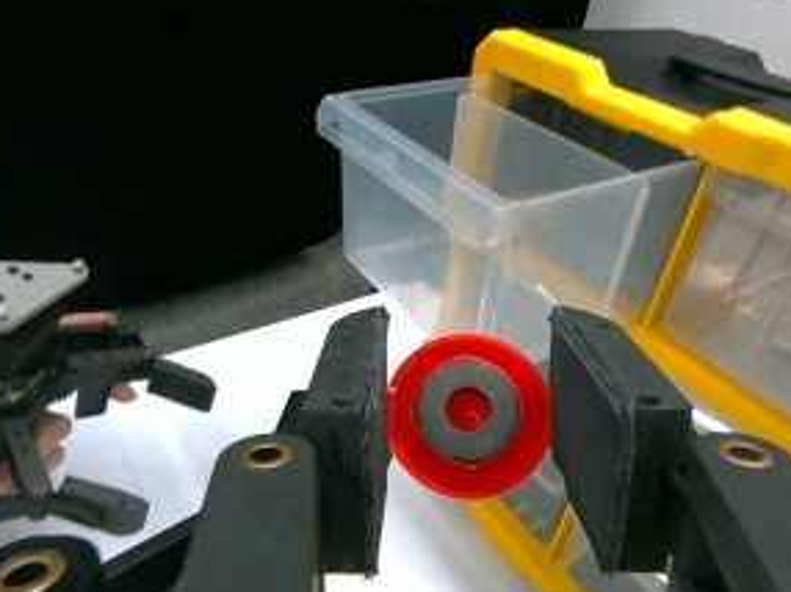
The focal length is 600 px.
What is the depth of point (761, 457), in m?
0.07
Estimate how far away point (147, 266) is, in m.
1.46
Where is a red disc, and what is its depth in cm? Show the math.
Location: (463, 479)
Endpoints: (468, 336), (468, 496)
Size in pixels = 496 - 336 = 160 px
Physical size ≈ 2.9 cm
Depth = focal length × physical size / size in pixels = 600 × 2.9 / 160 = 10.9 cm
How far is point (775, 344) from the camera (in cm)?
23.3
